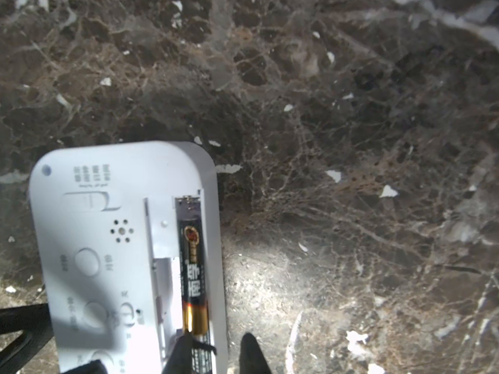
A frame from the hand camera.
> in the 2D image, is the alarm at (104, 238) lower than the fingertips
No.
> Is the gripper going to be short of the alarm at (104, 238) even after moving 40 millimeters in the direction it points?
no
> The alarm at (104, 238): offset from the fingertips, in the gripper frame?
You'd move 1.8 inches left, 1.0 inches up and 1.0 inches forward.
